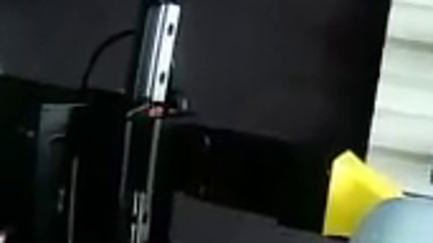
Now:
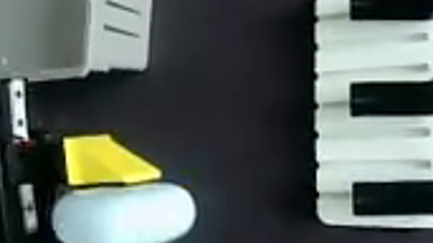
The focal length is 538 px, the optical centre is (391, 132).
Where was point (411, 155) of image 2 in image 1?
out of view
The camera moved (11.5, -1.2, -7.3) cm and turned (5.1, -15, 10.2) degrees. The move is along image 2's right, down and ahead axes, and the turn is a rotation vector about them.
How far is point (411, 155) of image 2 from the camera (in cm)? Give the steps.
Same point in image 1: out of view, so can't triangulate
Estimated depth ≈ 33.3 cm
